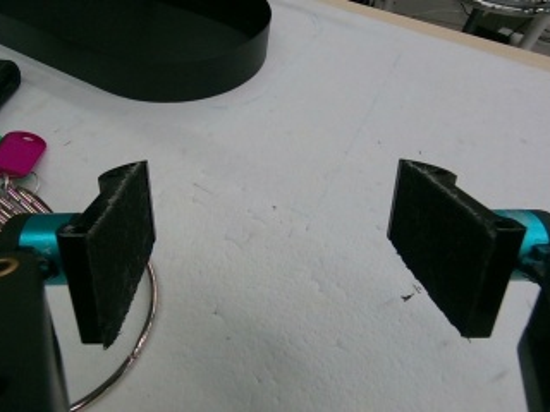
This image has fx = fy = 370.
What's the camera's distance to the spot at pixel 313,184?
Seen from the camera, the spot at pixel 313,184 lies at a depth of 21.4 centimetres.

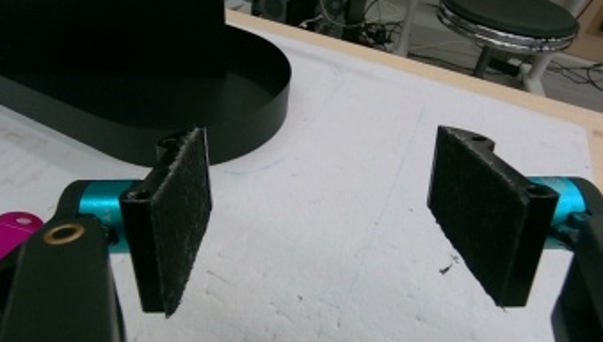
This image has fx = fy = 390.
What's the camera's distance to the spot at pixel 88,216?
Seen from the camera, the spot at pixel 88,216 lies at a depth of 7.6 centimetres.

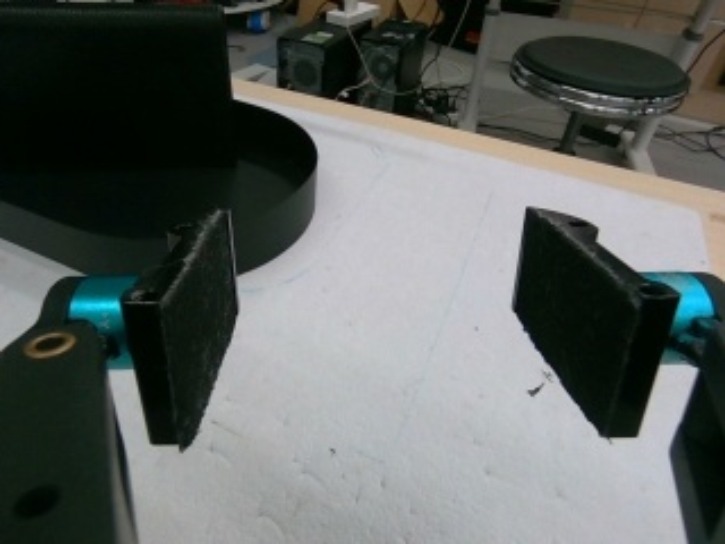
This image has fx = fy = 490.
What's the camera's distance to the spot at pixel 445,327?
Seen from the camera, the spot at pixel 445,327 lies at a depth of 22.8 centimetres.

